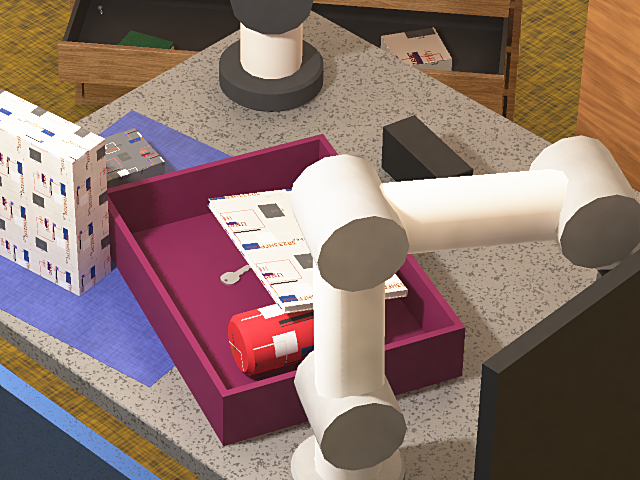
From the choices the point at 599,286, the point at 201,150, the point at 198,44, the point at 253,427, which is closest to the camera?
the point at 599,286

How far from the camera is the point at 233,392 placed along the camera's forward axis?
2865 millimetres

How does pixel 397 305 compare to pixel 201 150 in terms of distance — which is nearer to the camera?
pixel 397 305

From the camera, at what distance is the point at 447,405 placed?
2966mm

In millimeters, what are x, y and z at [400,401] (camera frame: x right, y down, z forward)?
(92, 185, 2970)

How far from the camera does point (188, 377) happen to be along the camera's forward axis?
297.0 cm

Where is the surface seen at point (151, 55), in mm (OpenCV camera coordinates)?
(-291, -318, 4462)

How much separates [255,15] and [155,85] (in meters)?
0.205

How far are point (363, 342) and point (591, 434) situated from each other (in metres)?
0.255

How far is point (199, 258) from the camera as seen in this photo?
10.359ft

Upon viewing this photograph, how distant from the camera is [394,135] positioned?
325.1cm

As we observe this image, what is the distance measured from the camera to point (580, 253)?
267.7 centimetres

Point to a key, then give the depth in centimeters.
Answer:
(234, 276), 312.7 centimeters

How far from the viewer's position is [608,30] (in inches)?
158.37

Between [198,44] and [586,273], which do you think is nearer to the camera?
[586,273]

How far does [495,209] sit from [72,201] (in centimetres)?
60.2

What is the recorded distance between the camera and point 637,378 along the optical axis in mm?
2639

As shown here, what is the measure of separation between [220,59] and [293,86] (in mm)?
116
